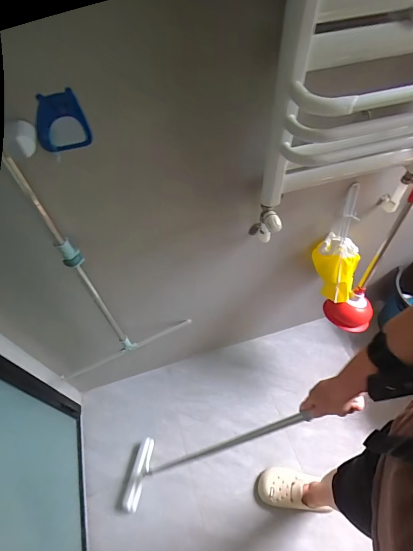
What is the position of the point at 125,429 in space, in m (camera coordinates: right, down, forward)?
(-0.327, 0.622, 1.249)

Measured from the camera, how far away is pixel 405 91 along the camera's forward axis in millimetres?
510

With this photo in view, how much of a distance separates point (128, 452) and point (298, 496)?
632 mm

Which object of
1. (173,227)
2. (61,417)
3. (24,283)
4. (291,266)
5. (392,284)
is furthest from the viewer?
(392,284)

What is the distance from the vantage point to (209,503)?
3.610ft

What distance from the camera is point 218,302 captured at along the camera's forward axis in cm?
127.4

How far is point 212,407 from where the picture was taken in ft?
4.237

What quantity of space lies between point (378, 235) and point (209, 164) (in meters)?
0.616

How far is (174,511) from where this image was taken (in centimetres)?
108.8

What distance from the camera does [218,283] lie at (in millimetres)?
1200

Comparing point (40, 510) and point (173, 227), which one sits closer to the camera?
point (173, 227)

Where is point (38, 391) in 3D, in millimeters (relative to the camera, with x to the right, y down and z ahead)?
(-550, 379, 1016)

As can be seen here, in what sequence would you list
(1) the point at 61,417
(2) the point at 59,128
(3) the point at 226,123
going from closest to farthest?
(2) the point at 59,128 → (3) the point at 226,123 → (1) the point at 61,417

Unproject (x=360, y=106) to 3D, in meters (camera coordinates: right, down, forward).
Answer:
(0.249, -0.272, 0.500)

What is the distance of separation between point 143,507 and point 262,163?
46.94 inches

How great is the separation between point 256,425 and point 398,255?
895 millimetres

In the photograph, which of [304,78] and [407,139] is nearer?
[304,78]

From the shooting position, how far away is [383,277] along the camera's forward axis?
4.636 feet

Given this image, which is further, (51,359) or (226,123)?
(51,359)

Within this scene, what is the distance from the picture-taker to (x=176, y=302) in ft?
4.075

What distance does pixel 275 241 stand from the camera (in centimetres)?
101.5

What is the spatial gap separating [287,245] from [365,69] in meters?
0.532

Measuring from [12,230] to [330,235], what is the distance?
0.886 metres
